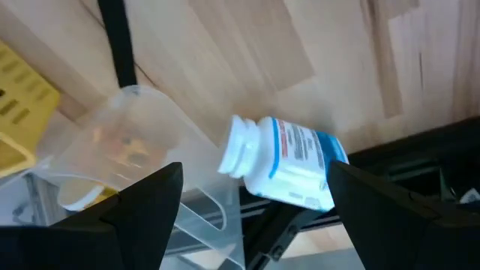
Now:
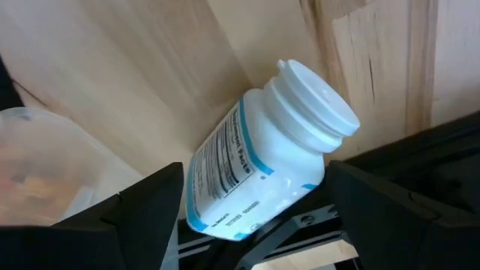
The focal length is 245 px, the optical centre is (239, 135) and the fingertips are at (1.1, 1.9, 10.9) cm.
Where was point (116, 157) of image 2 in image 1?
[196, 127]
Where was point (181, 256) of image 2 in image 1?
[242, 216]
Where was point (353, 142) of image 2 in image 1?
[400, 123]
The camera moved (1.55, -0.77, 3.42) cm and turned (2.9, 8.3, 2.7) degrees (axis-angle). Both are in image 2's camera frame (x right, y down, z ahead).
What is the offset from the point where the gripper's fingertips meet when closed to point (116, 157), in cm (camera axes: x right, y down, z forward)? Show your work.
Same point in image 1: (196, 127)
Lens distortion: small
Without the rotation = (196, 127) rotated by (-2.9, -8.3, -2.7) degrees = (158, 142)
Parallax in x = 158 - 116 = 42 px
Pixels from centre = 158 - 239 = -81 px
Depth = (focal length * move right - pixels from centre * move ahead) / parallax = (245 * 1.55 - (-81) * 3.42) / 42 = (379.75 - (-277.02)) / 42 = 656.77 / 42 = 15.6 cm
Right of the camera = (x - centre x) * depth / focal length = (116 - 239) * 15.6 / 245 = -7.8 cm
Down from the camera = (y - centre y) * depth / focal length = (157 - 135) * 15.6 / 245 = 1.4 cm
From the fingertips = (right, down, depth) - fingertips = (-7.8, 1.4, 15.6) - (1.1, 1.9, 10.9) = (-8.9, -0.5, 4.7) cm
Between the fingers? no
